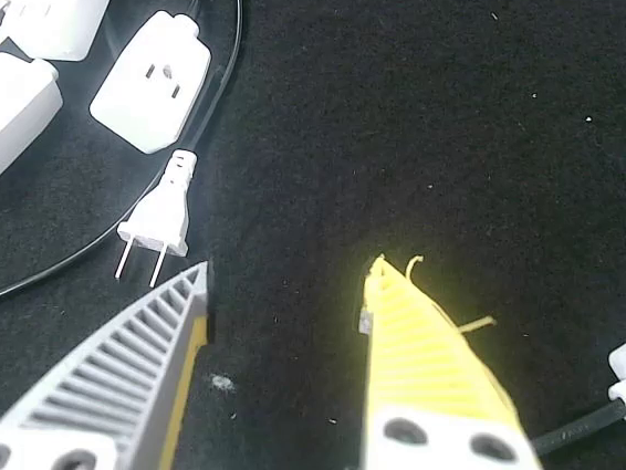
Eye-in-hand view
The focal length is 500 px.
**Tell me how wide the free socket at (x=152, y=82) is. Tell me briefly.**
About 32 mm, judging by the image.

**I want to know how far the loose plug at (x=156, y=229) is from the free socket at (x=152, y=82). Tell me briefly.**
Straight line: 54 mm.

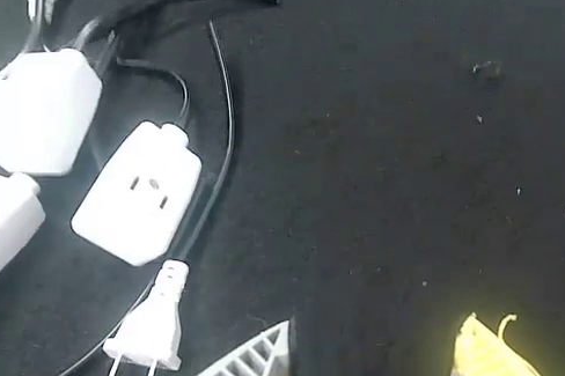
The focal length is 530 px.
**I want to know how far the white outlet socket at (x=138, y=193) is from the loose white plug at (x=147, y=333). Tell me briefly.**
Straight line: 51 mm.

